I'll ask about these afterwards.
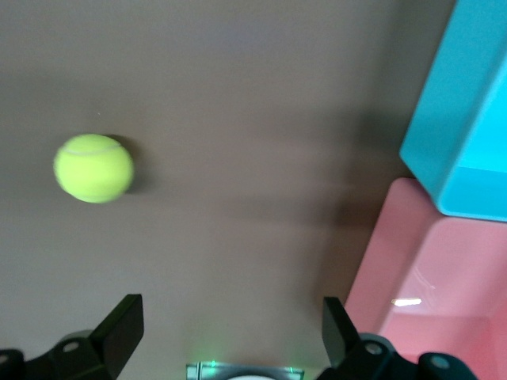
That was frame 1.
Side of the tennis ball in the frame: left.
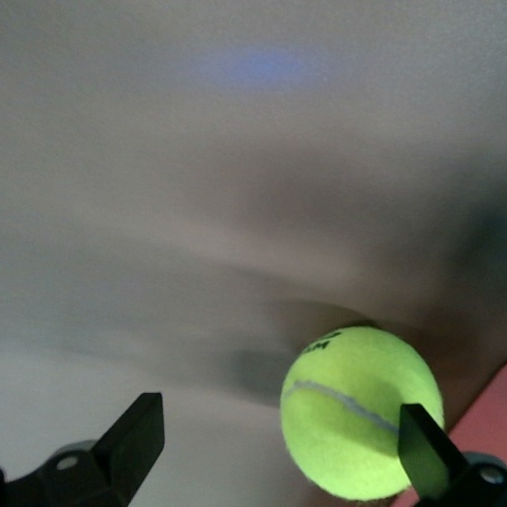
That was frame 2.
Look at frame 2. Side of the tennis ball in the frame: right.
